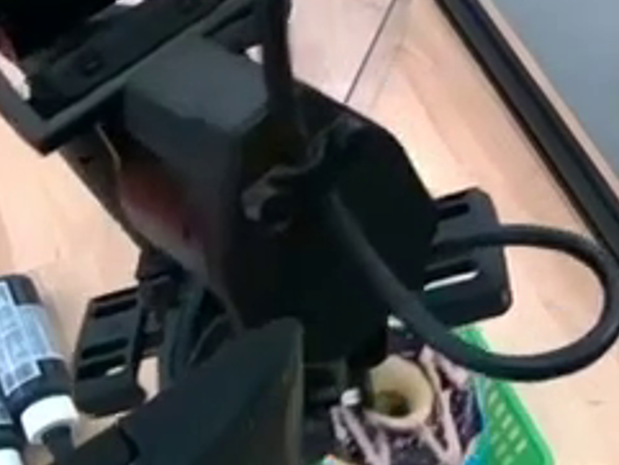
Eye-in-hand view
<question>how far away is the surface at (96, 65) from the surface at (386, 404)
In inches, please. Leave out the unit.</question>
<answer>8.6</answer>
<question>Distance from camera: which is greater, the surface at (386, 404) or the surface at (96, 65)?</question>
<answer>surface at (386, 404)</answer>
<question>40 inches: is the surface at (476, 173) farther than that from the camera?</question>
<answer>no</answer>
